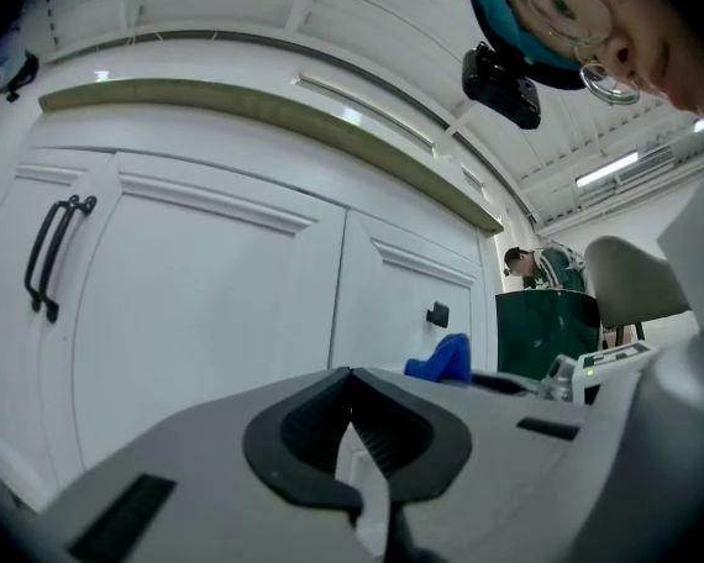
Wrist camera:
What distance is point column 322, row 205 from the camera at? It's 198 mm away.
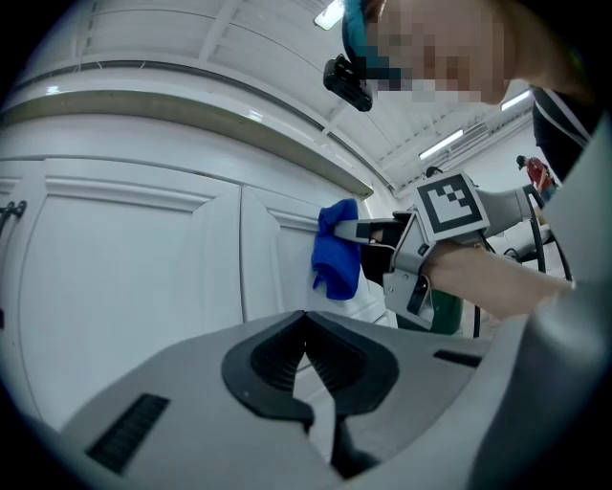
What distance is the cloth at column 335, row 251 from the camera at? It's 196 mm away.
